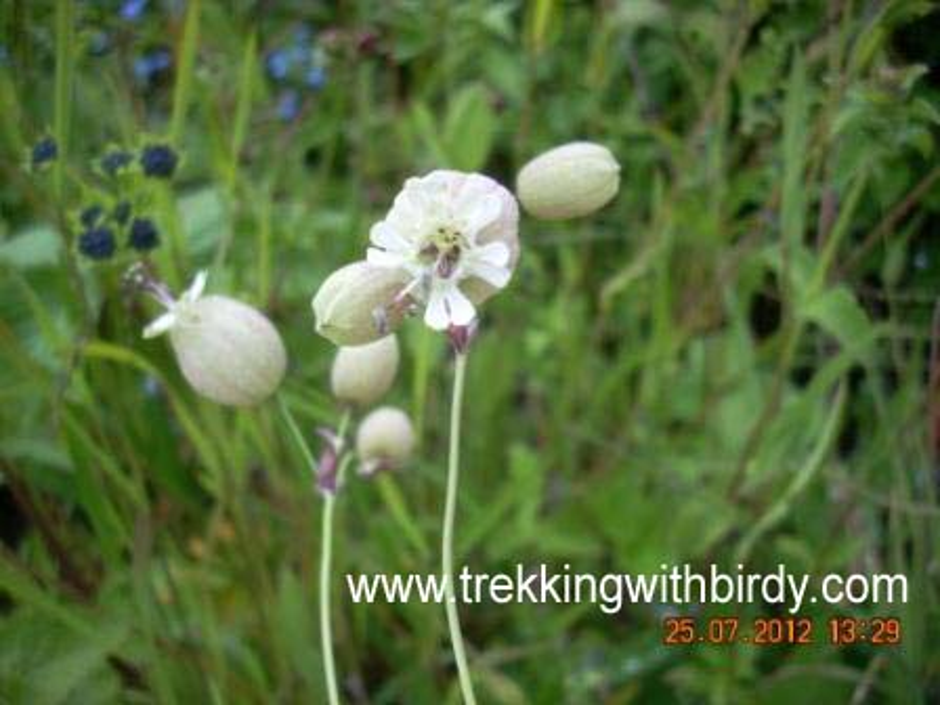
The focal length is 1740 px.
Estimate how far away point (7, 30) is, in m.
0.252
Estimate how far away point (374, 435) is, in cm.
23.7
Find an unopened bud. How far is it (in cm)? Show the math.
Position in the image: (223, 347)
Edge pixels: (160, 296), (275, 389)
Apparent size = √((275 - 160)² + (389 - 296)²) = 148 px
Real size ≈ 1.9 cm
Depth = focal length · real size / apparent size = 1740 · 1.9 / 148 = 22.3 cm
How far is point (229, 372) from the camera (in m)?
0.218
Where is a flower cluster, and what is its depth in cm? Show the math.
Position in the image: (424, 261)
Edge pixels: (319, 332), (513, 198)
Apparent size = √((513 - 319)² + (332 - 198)²) = 236 px
Real size ≈ 2.7 cm
Depth = focal length · real size / apparent size = 1740 · 2.7 / 236 = 19.9 cm
